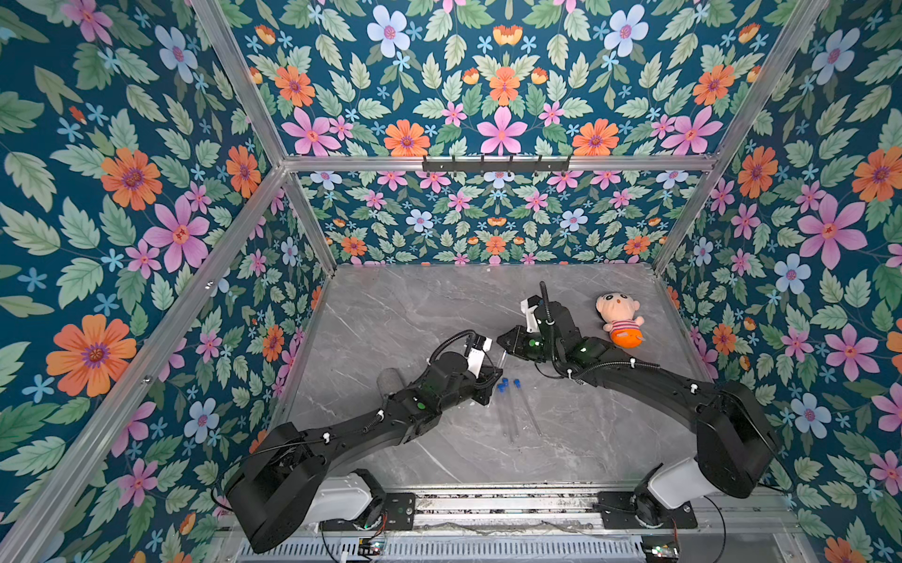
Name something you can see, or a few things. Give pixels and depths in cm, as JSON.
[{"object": "metal hook rail", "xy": [453, 166], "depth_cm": 93.9}]
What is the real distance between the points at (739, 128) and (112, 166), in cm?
129.7
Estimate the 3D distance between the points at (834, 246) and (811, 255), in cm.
4.5
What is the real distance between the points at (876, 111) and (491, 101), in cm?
71.5
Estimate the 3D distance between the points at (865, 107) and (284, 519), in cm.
111.6
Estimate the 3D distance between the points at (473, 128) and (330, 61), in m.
0.35
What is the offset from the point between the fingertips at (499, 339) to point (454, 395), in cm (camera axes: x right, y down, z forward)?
-10.0, 9.1, -16.0
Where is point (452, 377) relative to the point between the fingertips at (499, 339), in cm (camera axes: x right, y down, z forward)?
-10.1, 4.2, -21.6
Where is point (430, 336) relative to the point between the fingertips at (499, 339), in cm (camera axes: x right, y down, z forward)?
-19.8, 1.3, 20.4
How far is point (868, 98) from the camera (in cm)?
59.9
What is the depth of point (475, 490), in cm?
79.7
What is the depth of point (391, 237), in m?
1.17
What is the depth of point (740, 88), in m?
0.82
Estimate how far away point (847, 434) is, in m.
0.64
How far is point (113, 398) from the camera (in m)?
0.52
